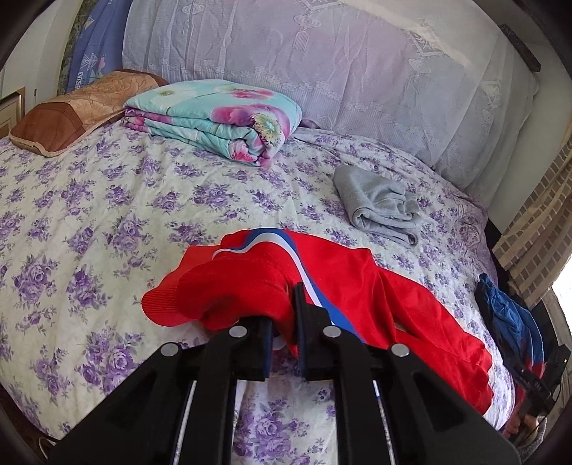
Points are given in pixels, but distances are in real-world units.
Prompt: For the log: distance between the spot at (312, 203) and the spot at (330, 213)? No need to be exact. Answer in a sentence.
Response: From the spot at (312, 203) to the spot at (330, 213) it is 4 cm.

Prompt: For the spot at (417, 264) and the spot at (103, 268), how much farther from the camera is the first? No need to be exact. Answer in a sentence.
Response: From the camera, the spot at (417, 264) is more distant than the spot at (103, 268) by 27 cm.

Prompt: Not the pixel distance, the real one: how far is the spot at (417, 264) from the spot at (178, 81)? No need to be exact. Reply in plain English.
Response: Straight-line distance, the spot at (417, 264) to the spot at (178, 81): 107 cm.

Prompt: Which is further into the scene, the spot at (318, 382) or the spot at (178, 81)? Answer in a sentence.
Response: Of the spot at (318, 382) and the spot at (178, 81), the more distant from the viewpoint is the spot at (178, 81).

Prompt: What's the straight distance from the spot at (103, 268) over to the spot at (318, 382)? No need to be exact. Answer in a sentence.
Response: The vector from the spot at (103, 268) to the spot at (318, 382) has a length of 27 cm.

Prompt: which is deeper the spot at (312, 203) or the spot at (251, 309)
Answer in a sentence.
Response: Of the spot at (312, 203) and the spot at (251, 309), the one sitting further away is the spot at (312, 203).

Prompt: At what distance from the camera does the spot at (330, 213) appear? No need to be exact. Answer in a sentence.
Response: Along the camera's viewing axis, the spot at (330, 213) is 46 cm out.

